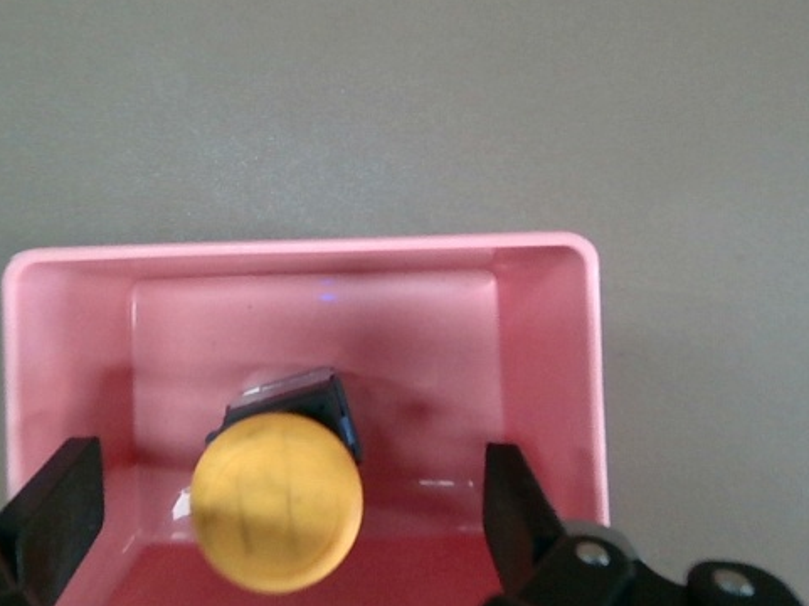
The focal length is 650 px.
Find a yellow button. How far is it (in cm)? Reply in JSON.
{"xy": [278, 499], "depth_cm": 14.2}
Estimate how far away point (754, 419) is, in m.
0.23
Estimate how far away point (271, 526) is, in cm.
14.1
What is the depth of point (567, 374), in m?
0.17
